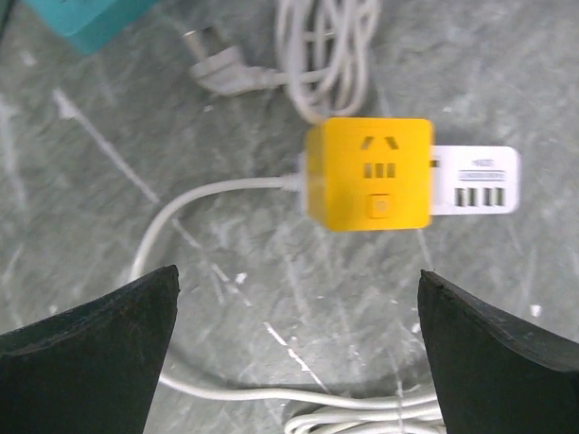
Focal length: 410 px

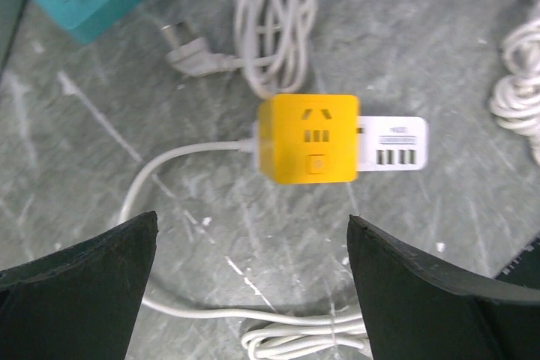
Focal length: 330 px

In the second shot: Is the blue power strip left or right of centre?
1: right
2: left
2
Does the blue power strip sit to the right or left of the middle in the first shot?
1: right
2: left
2
